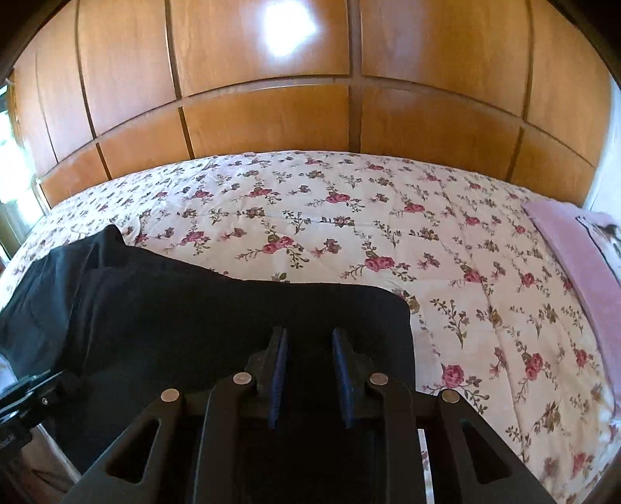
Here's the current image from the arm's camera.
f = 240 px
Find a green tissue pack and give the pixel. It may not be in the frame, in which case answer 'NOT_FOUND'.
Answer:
NOT_FOUND
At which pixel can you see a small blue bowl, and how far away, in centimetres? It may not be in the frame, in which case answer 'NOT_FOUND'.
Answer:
NOT_FOUND
Can you see a floral bedspread? True or false?
Answer:
true
